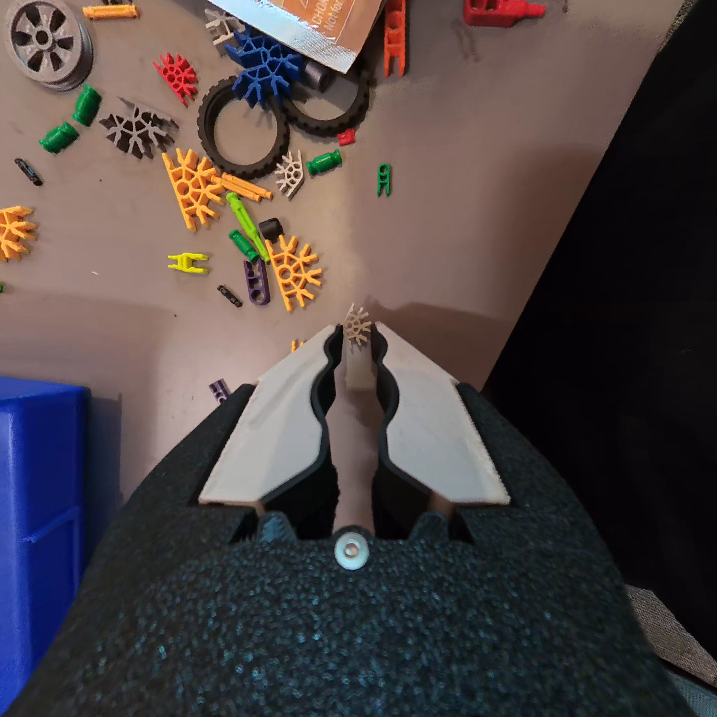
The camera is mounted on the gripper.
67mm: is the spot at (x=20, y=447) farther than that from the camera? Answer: yep
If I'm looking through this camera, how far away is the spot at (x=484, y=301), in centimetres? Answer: Estimated at 16.2cm.
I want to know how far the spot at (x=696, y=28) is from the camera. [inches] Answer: 5.4in, roughly.
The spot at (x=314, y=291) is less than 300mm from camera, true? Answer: yep
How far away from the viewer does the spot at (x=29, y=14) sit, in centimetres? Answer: I'd estimate 14.6cm.
